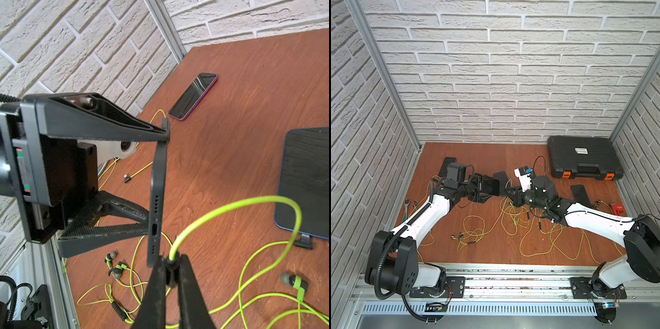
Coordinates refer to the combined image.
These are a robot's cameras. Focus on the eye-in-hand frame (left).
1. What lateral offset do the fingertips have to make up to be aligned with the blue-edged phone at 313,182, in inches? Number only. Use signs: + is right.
7.0
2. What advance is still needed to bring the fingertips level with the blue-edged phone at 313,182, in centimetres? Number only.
13.8
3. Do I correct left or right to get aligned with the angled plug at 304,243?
right
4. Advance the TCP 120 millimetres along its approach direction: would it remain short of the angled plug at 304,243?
no
